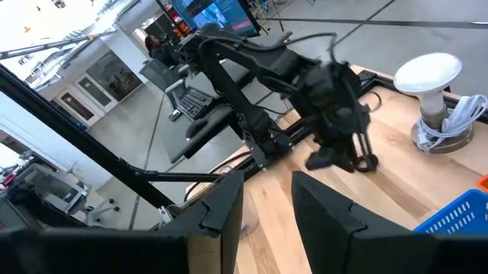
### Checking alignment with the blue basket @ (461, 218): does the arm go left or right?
right

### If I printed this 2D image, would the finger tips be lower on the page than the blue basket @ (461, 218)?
no

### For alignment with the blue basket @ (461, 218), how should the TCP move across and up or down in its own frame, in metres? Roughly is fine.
right 0.31 and down 0.18

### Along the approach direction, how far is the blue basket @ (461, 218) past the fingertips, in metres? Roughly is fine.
0.21

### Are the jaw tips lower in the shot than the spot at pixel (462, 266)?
no

